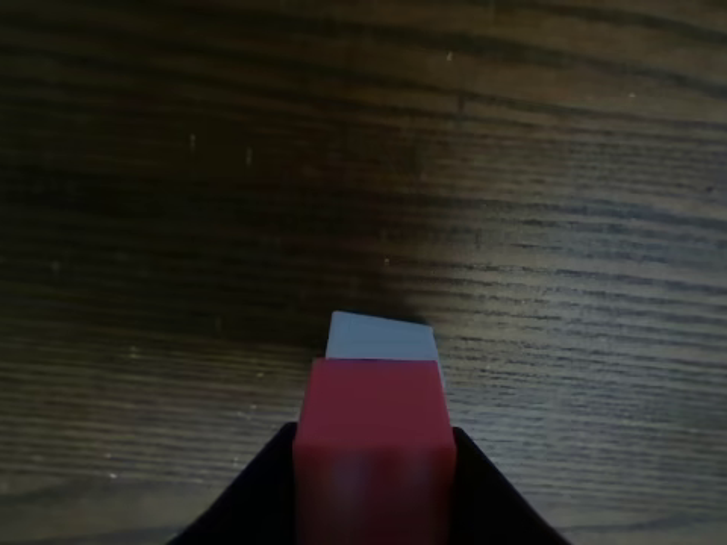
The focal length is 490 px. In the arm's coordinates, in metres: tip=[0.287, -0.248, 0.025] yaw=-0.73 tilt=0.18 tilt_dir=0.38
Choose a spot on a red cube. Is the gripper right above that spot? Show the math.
Red cube: at (374, 421)
Where the gripper would land: (367, 455)
Error right in the image ≈ 0.001 m
Error up in the image ≈ 0.016 m
Image right, in the arm's axes = (cos(yaw), sin(yaw)) = (cos(-0.73), sin(-0.73)) = (0.745, -0.667)
Image up, in the arm's axes = (-sin(yaw), cos(yaw)) = (0.667, 0.745)
Move = error right × image right + error up × image up = 0.001 × (0.745, -0.667) + 0.016 × (0.667, 0.745) = (0.011, 0.011) m
Goal = tip + move = (0.287, -0.248) + (0.011, 0.011) = (0.298, -0.237) m
Distance to move = √(0.011² + 0.011²) = 0.016 m
Lined up (within 0.02 m)? 0.016 < 0.02, so yes
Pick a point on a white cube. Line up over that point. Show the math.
White cube: at (380, 341)
Where the gripper would land: (367, 455)
Error right in the image ≈ 0.004 m
Error up in the image ≈ 0.013 m
Image right, in the arm's axes = (cos(yaw), sin(yaw)) = (cos(-0.73), sin(-0.73)) = (0.745, -0.667)
Image up, in the arm's axes = (-sin(yaw), cos(yaw)) = (0.667, 0.745)
Move = error right × image right + error up × image up = 0.004 × (0.745, -0.667) + 0.013 × (0.667, 0.745) = (0.012, 0.007) m
Goal = tip + move = (0.287, -0.248) + (0.012, 0.007) = (0.299, -0.241) m
Distance to move = √(0.012² + 0.007²) = 0.014 m
Already lined up (within 0.02 m)? 0.014 < 0.02, so yes
